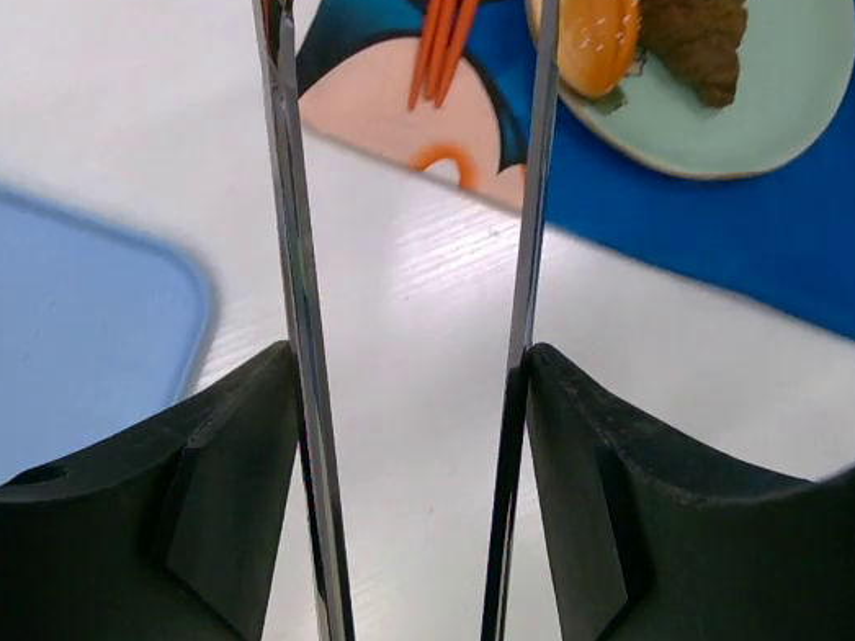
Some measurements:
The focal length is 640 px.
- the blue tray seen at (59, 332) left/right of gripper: Left
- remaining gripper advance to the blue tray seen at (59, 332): 9 cm
